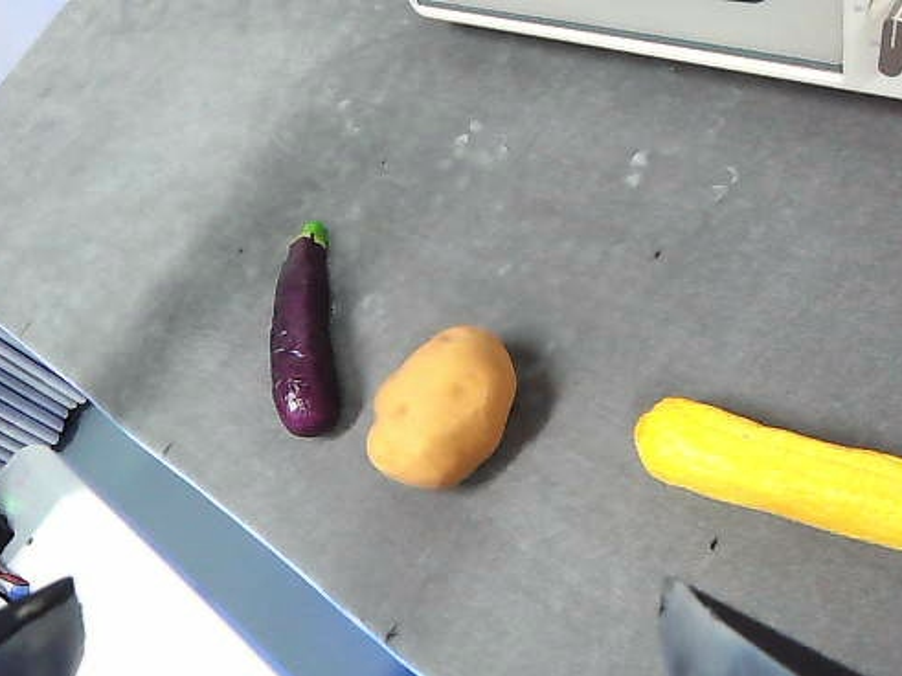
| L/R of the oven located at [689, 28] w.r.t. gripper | Right |
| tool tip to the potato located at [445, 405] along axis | 26.6 cm |
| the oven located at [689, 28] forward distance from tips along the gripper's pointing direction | 36.6 cm |
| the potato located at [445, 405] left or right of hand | Right |
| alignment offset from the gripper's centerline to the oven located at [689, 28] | 16.5 cm right and 11.5 cm up |
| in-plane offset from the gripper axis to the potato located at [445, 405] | 3.5 cm right and 5.8 cm down |
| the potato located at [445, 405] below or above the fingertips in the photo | Above |
